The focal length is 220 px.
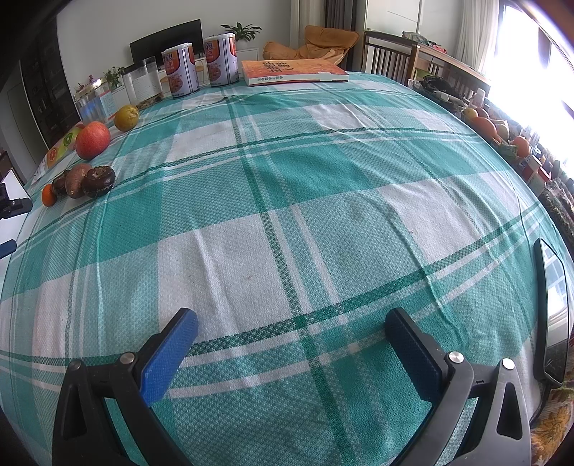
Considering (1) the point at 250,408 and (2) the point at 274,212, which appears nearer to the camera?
(1) the point at 250,408

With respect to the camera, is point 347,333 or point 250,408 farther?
point 347,333

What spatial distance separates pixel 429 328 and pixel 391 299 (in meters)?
0.03

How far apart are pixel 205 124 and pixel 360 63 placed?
7.479 ft

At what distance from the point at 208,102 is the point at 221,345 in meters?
0.36

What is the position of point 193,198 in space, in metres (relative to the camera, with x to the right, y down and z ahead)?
(-0.076, -0.038, 0.159)

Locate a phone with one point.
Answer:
(551, 312)

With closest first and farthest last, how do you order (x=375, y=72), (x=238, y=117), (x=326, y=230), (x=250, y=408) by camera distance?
(x=250, y=408) < (x=326, y=230) < (x=238, y=117) < (x=375, y=72)

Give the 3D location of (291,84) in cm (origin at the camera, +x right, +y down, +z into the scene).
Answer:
(0.3, -30.3, 33.0)

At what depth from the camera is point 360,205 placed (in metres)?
0.15

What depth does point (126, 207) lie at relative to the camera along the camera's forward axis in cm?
15.7

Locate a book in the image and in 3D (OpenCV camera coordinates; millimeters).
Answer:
[291,72], at (1, -330, 322)

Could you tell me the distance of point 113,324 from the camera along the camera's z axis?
101 millimetres

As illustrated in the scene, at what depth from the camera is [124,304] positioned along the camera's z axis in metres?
0.11

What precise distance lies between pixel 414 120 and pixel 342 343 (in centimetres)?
32.6

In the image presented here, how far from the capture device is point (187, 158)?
191 mm

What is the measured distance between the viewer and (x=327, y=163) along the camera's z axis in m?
0.18

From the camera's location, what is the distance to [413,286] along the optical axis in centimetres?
11.7

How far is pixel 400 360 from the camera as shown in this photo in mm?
85
